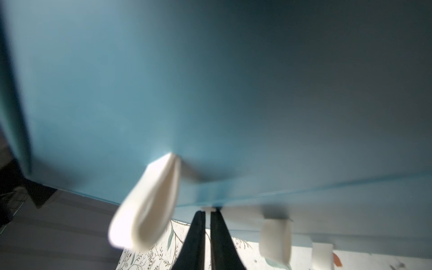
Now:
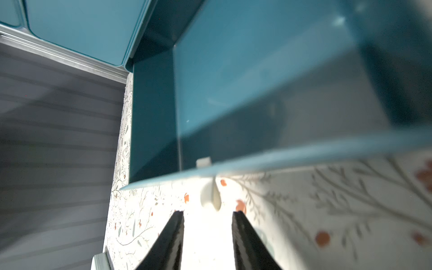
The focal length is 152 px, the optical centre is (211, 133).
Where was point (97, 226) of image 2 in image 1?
out of view
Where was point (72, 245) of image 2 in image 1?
out of view
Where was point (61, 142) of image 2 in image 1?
[83, 202]
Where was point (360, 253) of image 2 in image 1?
out of view
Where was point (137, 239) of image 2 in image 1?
out of view
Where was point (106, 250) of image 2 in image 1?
out of view
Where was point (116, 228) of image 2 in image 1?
out of view
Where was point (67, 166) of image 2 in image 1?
[78, 231]
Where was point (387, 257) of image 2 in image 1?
out of view
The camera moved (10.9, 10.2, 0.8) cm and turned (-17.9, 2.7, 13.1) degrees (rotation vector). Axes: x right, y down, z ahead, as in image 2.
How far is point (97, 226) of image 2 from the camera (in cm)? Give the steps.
In image 1: out of view, so can't triangulate
Depth ≈ 50.7 cm
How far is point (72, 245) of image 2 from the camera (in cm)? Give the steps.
In image 1: out of view, so can't triangulate
Depth ≈ 46.1 cm
